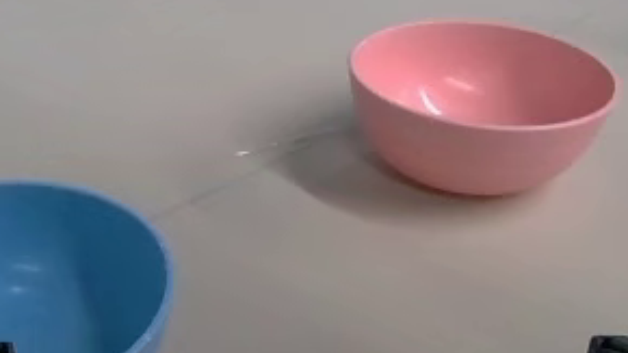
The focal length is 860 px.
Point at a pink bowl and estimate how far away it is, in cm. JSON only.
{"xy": [512, 111], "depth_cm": 47.2}
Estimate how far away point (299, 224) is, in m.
0.414
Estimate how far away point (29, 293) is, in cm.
34.4
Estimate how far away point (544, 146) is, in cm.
38.5
